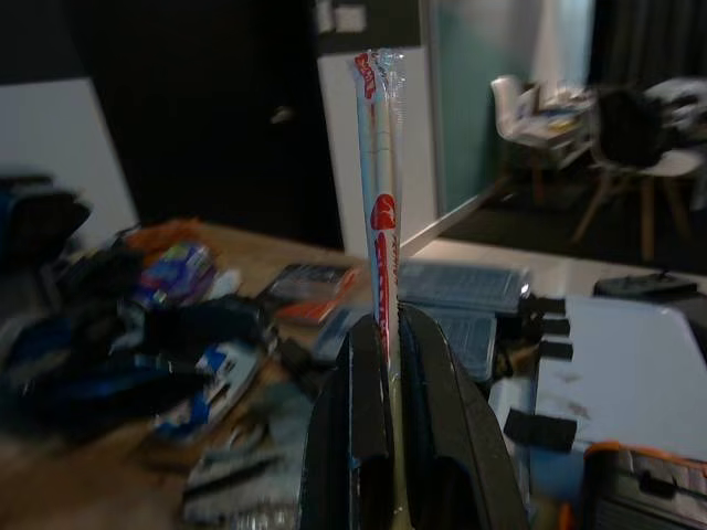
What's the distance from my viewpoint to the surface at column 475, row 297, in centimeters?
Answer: The depth is 41.3 cm.
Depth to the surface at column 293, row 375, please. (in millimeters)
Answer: Close to 369 mm.
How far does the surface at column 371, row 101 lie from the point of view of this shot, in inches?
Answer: I'd estimate 4.5 in.
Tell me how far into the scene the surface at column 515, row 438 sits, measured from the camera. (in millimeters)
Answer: Close to 257 mm.
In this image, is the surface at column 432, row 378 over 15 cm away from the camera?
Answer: No.
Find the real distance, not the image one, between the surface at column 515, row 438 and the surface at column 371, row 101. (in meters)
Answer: Roughly 0.221 m.
